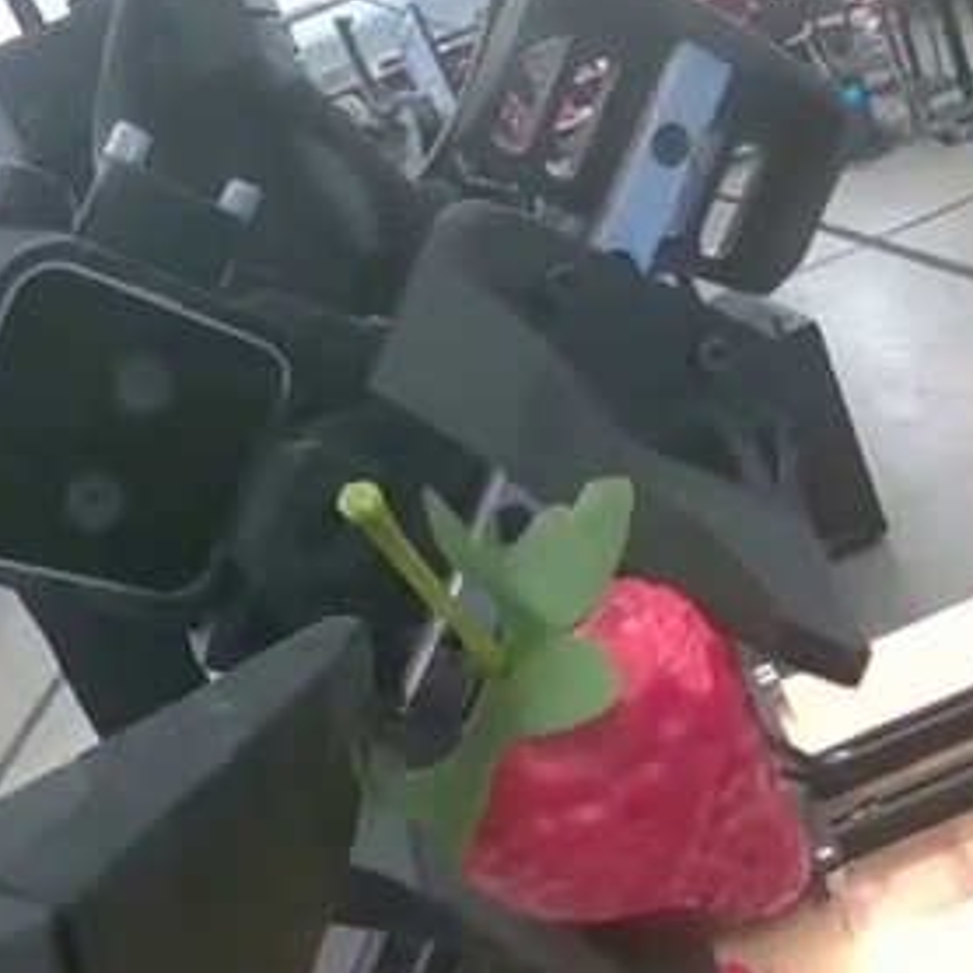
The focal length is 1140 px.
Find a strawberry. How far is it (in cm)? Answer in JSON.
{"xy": [603, 799], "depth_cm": 9.5}
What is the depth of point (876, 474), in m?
2.954
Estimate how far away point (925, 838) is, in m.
0.609
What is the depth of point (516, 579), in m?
0.101
